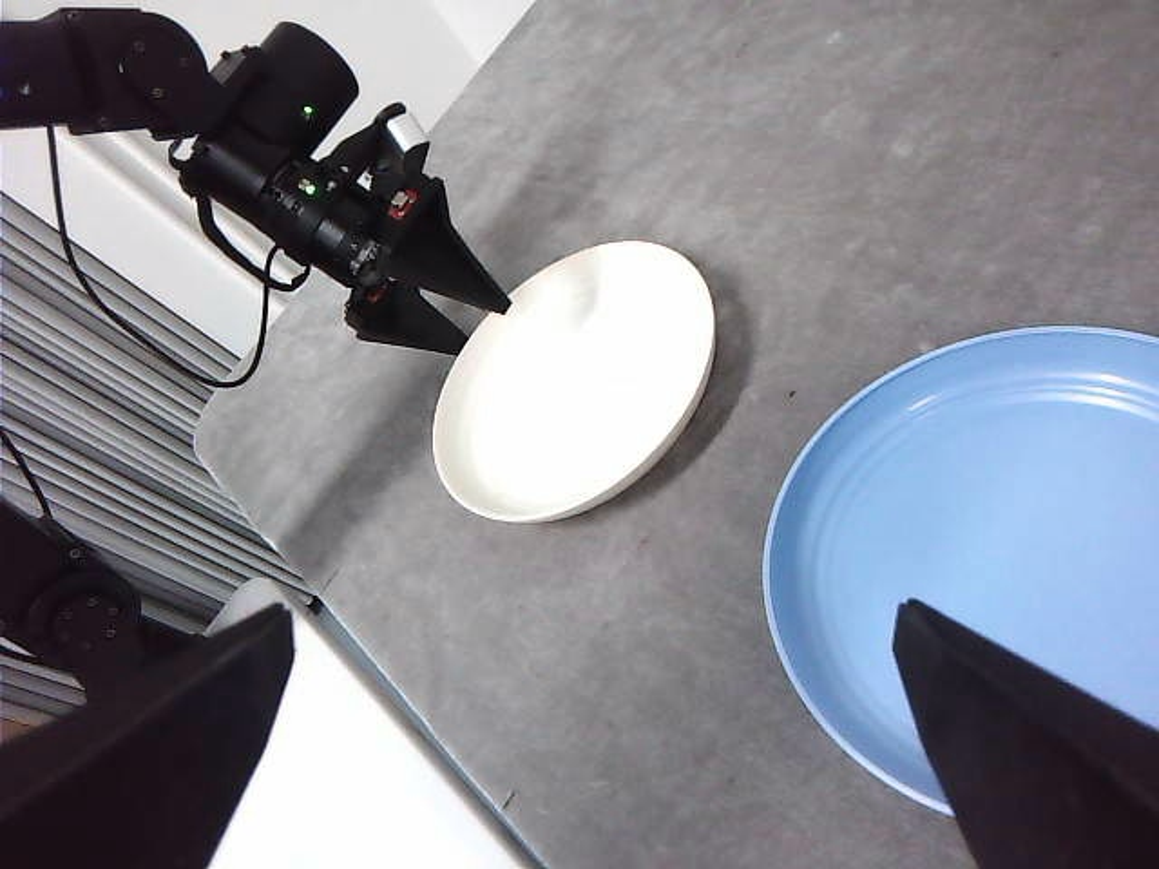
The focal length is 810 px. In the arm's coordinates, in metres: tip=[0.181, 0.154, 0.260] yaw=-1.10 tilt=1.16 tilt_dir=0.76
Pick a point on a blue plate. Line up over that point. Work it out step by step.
Blue plate: pixel (984, 484)
Going straight down, the gripper lands: below the picture
Error right in the picture: about 0.048 m
Error up in the picture: about 0.146 m
Picture right, in the arm's axes = (cos(yaw), sin(yaw)) = (cos(-1.10), sin(-1.10)) = (0.454, -0.891)
Picture up, in the arm's axes = (-sin(yaw), cos(yaw)) = (0.891, 0.454)
Move = error right * picture right + error up * picture up = 0.048 * (0.454, -0.891) + 0.146 * (0.891, 0.454) = (0.152, 0.024) m
Goal = tip + move = (0.181, 0.154) + (0.152, 0.024) = (0.333, 0.178) m
Distance to move = sqrt(0.152^2 + 0.024^2) = 0.154 m
Lined up already (within 0.02 m)? 0.154 >= 0.02, so no
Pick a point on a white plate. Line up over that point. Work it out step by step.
White plate: pixel (573, 388)
Going straight down, the gripper lands: below the picture
Error right in the picture: about -0.152 m
Error up in the picture: about 0.292 m
Picture right, in the arm's axes = (cos(yaw), sin(yaw)) = (cos(-1.10), sin(-1.10)) = (0.454, -0.891)
Picture up, in the arm's axes = (-sin(yaw), cos(yaw)) = (0.891, 0.454)
Move = error right * picture right + error up * picture up = -0.152 * (0.454, -0.891) + 0.292 * (0.891, 0.454) = (0.191, 0.268) m
Goal = tip + move = (0.181, 0.154) + (0.191, 0.268) = (0.372, 0.422) m
Distance to move = sqrt(0.191^2 + 0.268^2) = 0.329 m
Lined up already (within 0.02 m)? 0.329 >= 0.02, so no
